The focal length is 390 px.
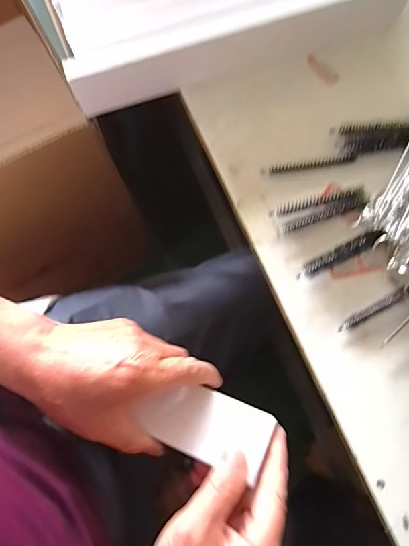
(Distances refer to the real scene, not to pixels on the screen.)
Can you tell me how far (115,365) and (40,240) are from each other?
505 millimetres

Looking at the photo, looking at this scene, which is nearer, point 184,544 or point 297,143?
point 184,544

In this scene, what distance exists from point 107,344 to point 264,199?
181 mm

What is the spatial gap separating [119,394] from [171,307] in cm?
18.4

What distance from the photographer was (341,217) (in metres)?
0.338

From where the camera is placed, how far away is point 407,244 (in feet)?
1.010

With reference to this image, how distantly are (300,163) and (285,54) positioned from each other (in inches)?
4.28

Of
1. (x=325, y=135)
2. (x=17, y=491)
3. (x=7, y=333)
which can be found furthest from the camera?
(x=325, y=135)

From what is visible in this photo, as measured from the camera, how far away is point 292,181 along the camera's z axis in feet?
1.147

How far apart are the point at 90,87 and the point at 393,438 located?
37.5cm

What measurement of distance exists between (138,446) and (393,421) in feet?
0.658

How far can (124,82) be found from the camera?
13.52 inches

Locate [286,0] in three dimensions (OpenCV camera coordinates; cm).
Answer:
(7.0, -23.0, 33.1)

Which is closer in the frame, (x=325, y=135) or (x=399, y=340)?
(x=399, y=340)

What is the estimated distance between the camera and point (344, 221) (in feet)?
1.104

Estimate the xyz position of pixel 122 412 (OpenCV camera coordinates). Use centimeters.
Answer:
(-6.1, 10.4, 29.7)

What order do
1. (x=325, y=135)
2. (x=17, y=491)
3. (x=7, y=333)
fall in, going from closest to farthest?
(x=17, y=491)
(x=7, y=333)
(x=325, y=135)

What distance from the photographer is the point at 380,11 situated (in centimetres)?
36.0

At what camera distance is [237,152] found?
14.06 inches

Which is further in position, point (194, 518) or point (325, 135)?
point (325, 135)

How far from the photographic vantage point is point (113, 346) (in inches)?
11.79

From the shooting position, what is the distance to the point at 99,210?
2.370 feet

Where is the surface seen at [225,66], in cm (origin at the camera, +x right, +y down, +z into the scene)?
(2.0, -18.9, 36.0)
